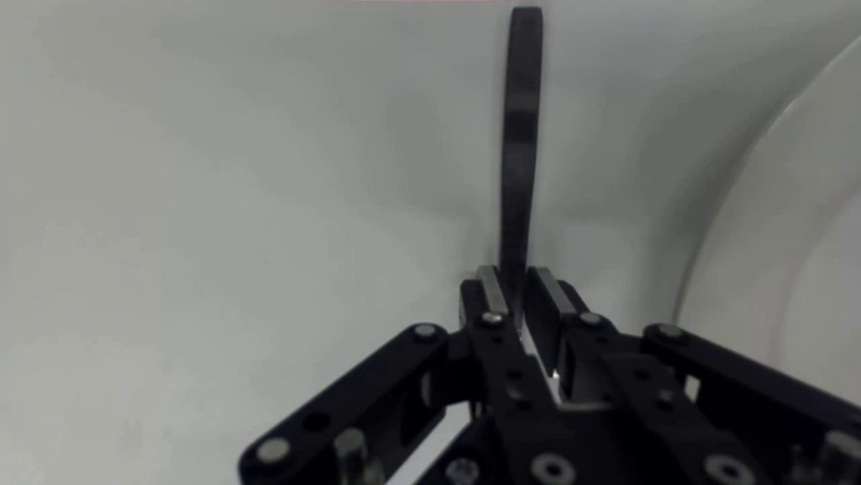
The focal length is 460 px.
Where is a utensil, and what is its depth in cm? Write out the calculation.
Location: (521, 135)
Opposite edges: (501, 159), (536, 161)
Size in pixels = sqrt((536 - 501)^2 + (161 - 159)^2) = 35 px
Physical size: about 1.2 cm
Distance from the camera = focal length * physical size / size in pixels = 460 * 1.2 / 35 = 15.8 cm
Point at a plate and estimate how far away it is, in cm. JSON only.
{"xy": [753, 223], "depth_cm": 13.9}
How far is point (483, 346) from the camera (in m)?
0.108
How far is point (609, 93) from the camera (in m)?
0.152
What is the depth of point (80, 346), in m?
0.183
